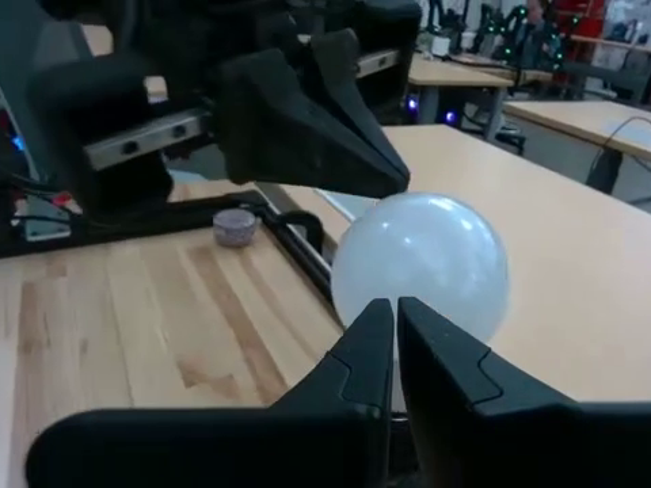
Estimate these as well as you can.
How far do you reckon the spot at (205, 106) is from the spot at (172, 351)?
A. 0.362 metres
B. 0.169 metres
A.
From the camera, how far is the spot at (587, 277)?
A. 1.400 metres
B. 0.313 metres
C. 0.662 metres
C.
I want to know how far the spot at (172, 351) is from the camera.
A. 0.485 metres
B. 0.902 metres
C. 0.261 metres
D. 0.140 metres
A.
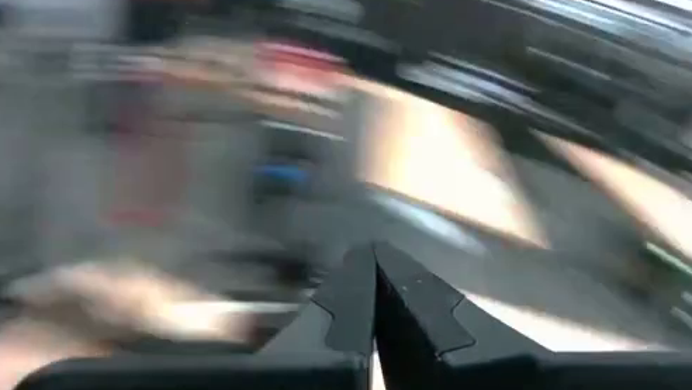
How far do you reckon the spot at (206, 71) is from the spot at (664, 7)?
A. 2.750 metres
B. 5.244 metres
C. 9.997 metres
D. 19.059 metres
A.
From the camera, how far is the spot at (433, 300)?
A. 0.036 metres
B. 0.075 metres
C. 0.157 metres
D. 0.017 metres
B.
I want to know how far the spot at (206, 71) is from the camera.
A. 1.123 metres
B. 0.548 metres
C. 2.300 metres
C.
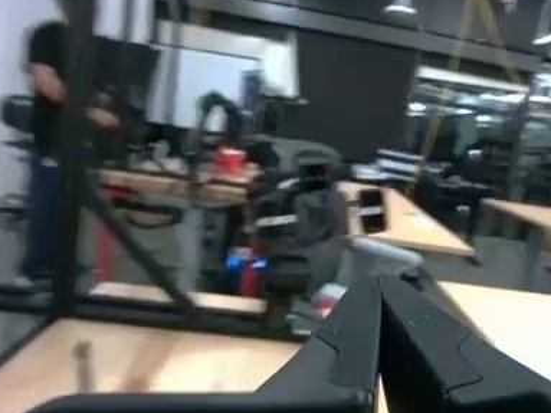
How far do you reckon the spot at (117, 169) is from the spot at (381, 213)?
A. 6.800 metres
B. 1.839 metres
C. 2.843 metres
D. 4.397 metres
B.
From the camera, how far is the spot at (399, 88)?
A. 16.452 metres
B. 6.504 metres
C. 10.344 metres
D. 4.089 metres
D.
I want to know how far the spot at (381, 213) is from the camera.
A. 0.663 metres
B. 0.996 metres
A.
